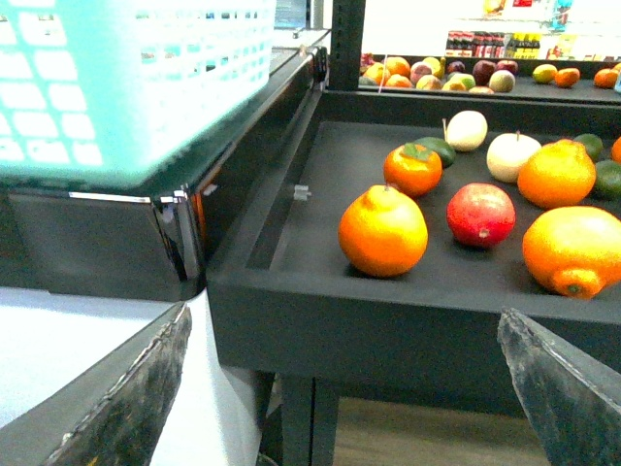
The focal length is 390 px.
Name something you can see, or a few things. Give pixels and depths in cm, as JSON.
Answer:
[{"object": "teal basket", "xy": [127, 79], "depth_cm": 18.0}]

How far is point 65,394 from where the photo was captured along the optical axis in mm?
67

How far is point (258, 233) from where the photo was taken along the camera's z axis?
330mm

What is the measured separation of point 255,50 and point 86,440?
387mm

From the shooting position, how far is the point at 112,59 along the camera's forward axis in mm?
172

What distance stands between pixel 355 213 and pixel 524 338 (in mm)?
310

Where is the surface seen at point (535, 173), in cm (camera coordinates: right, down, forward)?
(33.5, -9.4, 56.9)

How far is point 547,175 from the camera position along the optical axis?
55.3 cm

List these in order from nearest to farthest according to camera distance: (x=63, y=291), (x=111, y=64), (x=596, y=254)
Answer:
(x=111, y=64)
(x=63, y=291)
(x=596, y=254)

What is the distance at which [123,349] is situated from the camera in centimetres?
7.8

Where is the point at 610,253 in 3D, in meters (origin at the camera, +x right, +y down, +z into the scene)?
(0.273, 0.016, 0.347)

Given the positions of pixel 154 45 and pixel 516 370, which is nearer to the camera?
pixel 516 370

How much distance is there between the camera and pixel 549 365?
0.082 meters

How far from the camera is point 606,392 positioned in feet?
0.229

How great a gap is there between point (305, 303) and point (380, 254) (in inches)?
5.23

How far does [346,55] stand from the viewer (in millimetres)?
846

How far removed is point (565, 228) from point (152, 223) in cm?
37.1

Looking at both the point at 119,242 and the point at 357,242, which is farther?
the point at 357,242
